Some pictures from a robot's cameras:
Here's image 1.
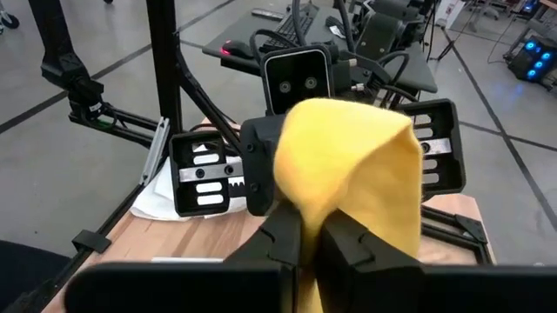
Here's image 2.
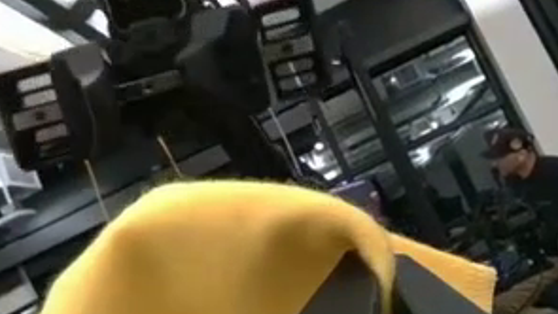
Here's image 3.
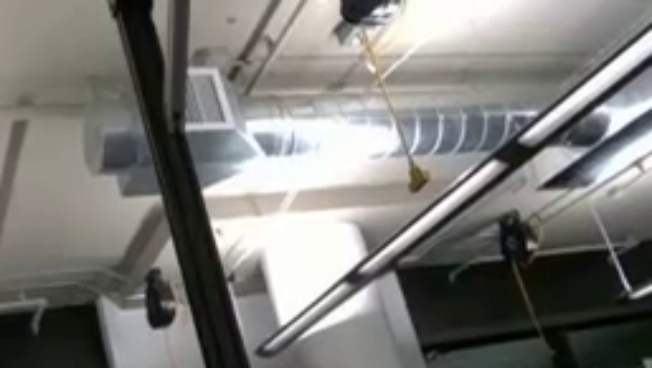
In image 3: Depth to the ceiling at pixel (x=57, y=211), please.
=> 403.4 cm.
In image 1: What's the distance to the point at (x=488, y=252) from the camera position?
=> I'd estimate 61.3 cm.
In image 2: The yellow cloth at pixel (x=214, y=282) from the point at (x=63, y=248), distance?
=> approx 514.3 cm
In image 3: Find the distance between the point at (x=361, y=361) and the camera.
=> Estimated at 473.7 cm.
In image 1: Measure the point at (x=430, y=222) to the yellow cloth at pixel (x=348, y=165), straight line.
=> Somewhere around 68.2 cm.
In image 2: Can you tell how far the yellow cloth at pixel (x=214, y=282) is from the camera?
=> It's roughly 10.8 cm from the lens.
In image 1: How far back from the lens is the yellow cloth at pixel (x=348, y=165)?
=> Depth: 8.6 cm.
